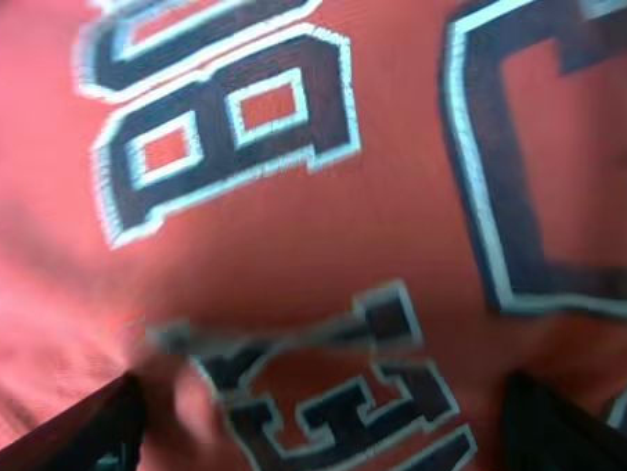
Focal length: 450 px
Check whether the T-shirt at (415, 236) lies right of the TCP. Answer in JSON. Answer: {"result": true}
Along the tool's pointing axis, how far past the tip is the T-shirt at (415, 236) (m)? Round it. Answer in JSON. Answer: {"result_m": 0.02}
